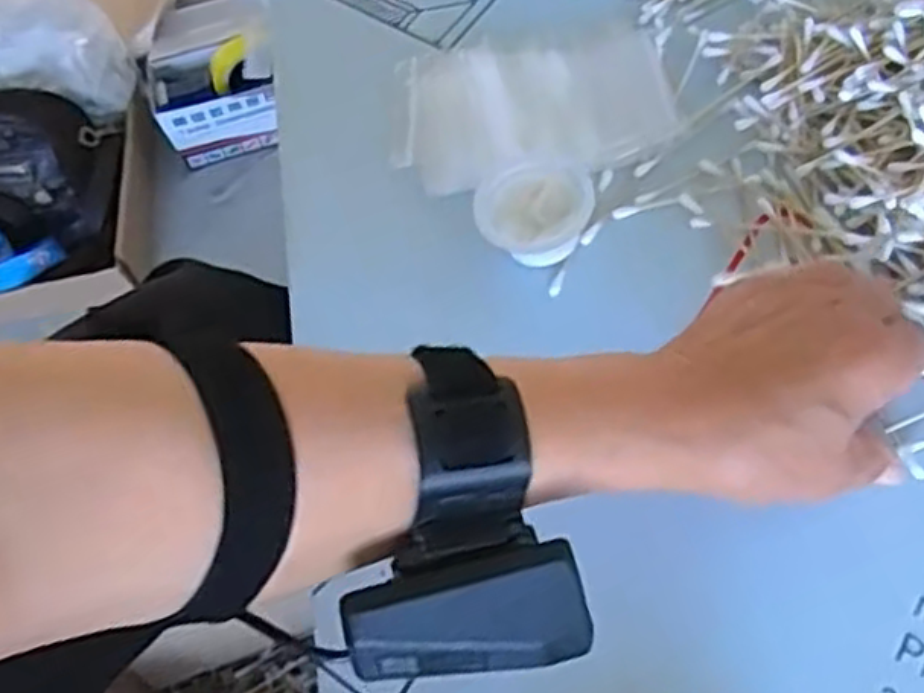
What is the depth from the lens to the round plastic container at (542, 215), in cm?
44.4
